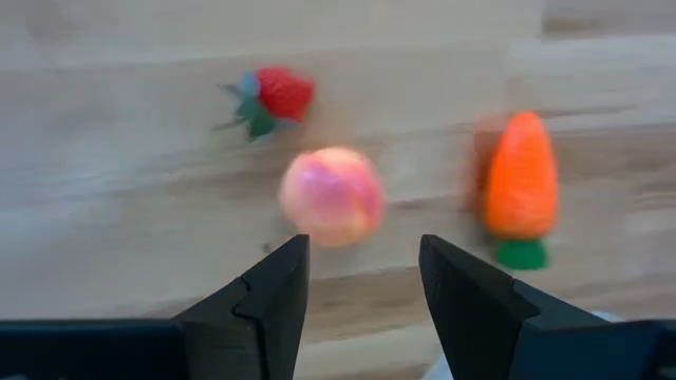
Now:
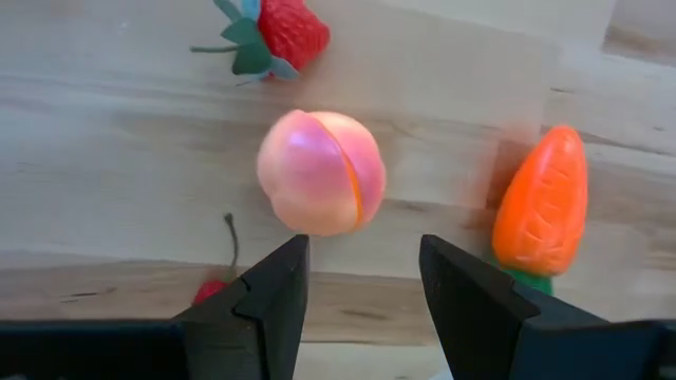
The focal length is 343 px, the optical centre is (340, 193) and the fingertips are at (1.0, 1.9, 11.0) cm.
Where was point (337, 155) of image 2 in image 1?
[339, 183]
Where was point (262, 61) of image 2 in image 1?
[269, 123]
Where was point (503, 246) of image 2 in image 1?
[494, 222]
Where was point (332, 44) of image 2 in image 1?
[319, 93]
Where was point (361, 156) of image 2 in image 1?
[358, 180]
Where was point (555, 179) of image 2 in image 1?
[524, 158]
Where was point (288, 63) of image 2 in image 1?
[290, 119]
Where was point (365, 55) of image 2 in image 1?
[347, 94]
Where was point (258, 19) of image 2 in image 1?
[259, 94]
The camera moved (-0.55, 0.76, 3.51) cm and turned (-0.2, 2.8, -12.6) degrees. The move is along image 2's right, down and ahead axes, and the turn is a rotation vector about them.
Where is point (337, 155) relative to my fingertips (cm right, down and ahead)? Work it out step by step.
Match in image 1: (339, 183)
Lens distortion: small
Corrected for the turn = (339, 183) rotated by (0.2, -2.8, 12.6) degrees = (325, 180)
Parallax in y = 180 - 155 = 25 px
Pixels from centre = 180 - 193 = -13 px
Depth = (focal length * move down - pixels from centre * move ahead) / parallax = (343 * 0.76 - (-13) * 3.51) / 25 = (260.68 - (-45.63)) / 25 = 306.31 / 25 = 12.3 cm
Right of the camera = (x - centre x) * depth / focal length = (337 - 340) * 12.3 / 343 = -0.1 cm
Down from the camera = (y - centre y) * depth / focal length = (155 - 193) * 12.3 / 343 = -1.4 cm
Offset = (right, down, depth) - fingertips = (-0.1, -1.4, 12.3) - (1.0, 1.9, 11.0) = (-1.1, -3.3, 1.3) cm
Between the fingers? no
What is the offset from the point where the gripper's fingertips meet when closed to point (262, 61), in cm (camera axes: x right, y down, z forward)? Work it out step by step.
Match in image 1: (269, 123)
Lens distortion: small
Corrected for the turn = (269, 123) rotated by (0.2, -2.8, 12.6) degrees = (269, 105)
Parallax in y = 105 - 61 = 44 px
Pixels from centre = 105 - 193 = -88 px
Depth = (focal length * move down - pixels from centre * move ahead) / parallax = (343 * 0.76 - (-88) * 3.51) / 44 = (260.68 - (-308.88)) / 44 = 569.56 / 44 = 12.9 cm
Right of the camera = (x - centre x) * depth / focal length = (262 - 340) * 12.9 / 343 = -2.9 cm
Down from the camera = (y - centre y) * depth / focal length = (61 - 193) * 12.9 / 343 = -5.0 cm
Offset = (right, down, depth) - fingertips = (-2.9, -5.0, 12.9) - (1.0, 1.9, 11.0) = (-3.9, -6.9, 1.9) cm
Between the fingers? no
